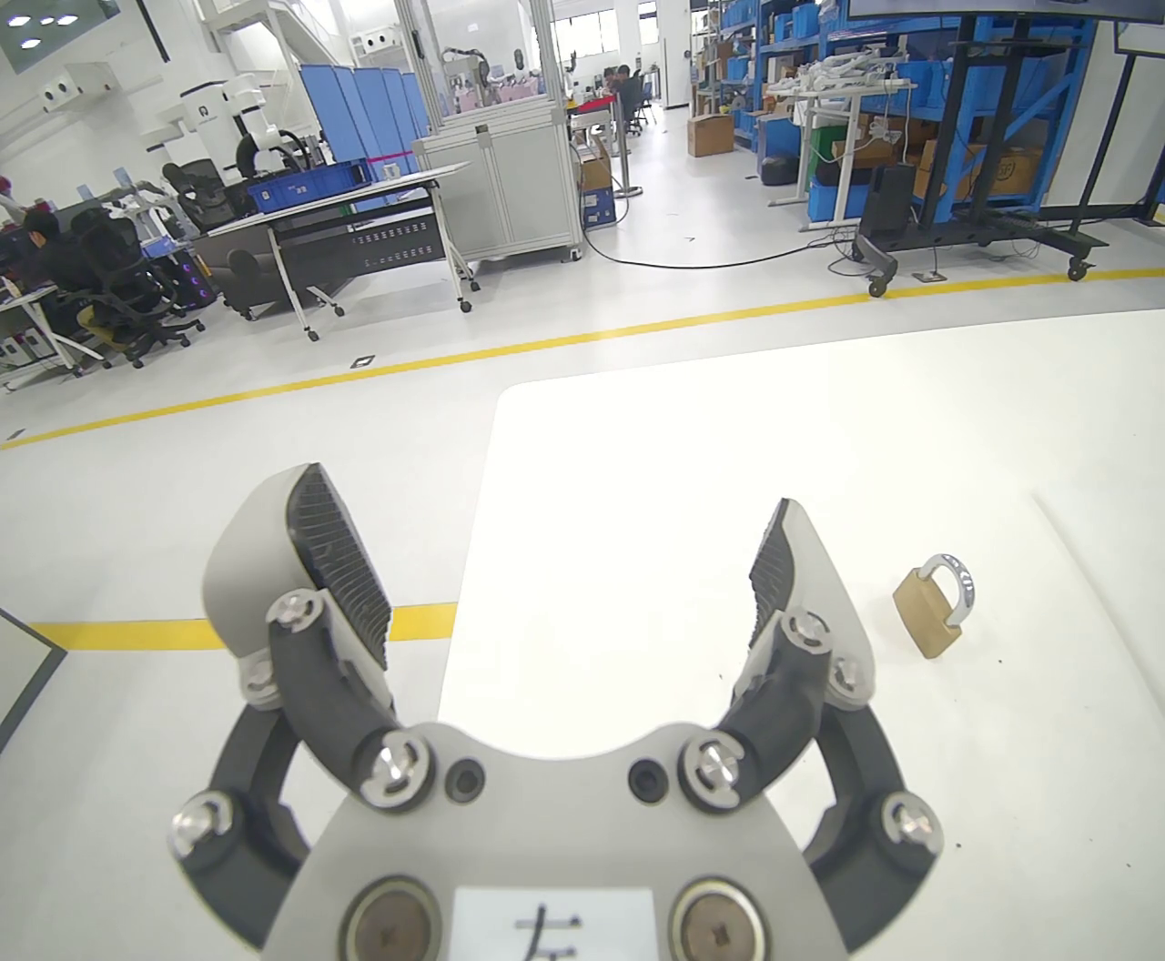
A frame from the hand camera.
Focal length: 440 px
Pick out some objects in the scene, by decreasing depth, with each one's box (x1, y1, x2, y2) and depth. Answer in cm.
- cardboard box: [687, 115, 734, 157]; 550.6 cm
- blue plastic bin: [774, 14, 793, 42]; 398.4 cm
- blue plastic bin: [582, 187, 615, 228]; 366.6 cm
- cardboard box: [580, 141, 613, 193]; 348.6 cm
- blue plastic bin: [792, 4, 818, 39]; 339.6 cm
- black office chair: [60, 211, 205, 369]; 306.8 cm
- black office chair: [163, 159, 245, 233]; 286.5 cm
- blue plastic bin: [807, 177, 869, 223]; 278.4 cm
- cardboard box: [832, 132, 901, 169]; 246.9 cm
- cardboard box: [858, 113, 938, 145]; 231.3 cm
- blue plastic bin: [248, 160, 373, 213]; 226.6 cm
- cardboard box: [914, 140, 1042, 200]; 217.3 cm
- black wheeled monitor stand: [854, 15, 1107, 297]; 202.3 cm
- white standing desk: [440, 311, 1165, 961]; 31.9 cm
- brass padlock: [893, 554, 975, 659]; 24.6 cm

